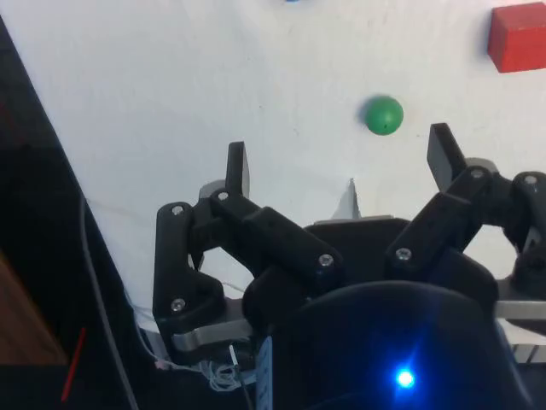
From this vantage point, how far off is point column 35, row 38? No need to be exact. 565 millimeters
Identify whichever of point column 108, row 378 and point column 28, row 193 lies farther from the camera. point column 28, row 193
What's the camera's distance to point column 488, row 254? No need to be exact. 800 millimeters
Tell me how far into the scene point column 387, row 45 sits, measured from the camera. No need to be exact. 563 millimeters
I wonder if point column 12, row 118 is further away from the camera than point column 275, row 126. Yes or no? yes
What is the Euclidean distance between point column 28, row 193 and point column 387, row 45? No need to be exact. 1305 millimeters
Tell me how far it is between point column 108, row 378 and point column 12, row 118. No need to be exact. 928 millimeters
